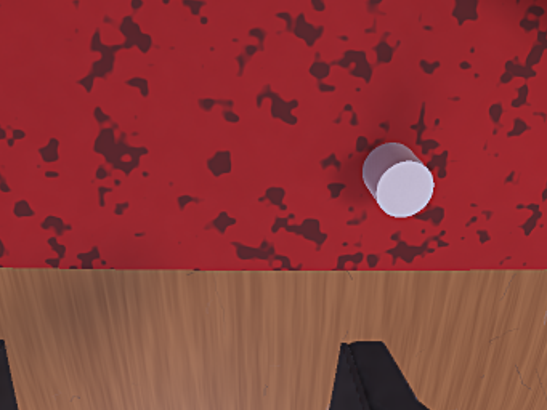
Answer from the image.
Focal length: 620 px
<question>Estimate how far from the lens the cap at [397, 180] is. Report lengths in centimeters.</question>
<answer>Around 16.3 centimetres.</answer>
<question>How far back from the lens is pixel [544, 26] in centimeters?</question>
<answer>Around 16.4 centimetres.</answer>
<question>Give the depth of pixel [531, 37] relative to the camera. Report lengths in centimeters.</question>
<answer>Around 16.5 centimetres.</answer>
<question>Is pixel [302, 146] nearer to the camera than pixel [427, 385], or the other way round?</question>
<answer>Pixel [302, 146].</answer>
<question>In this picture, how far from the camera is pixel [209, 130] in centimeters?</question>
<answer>Around 16.4 centimetres.</answer>
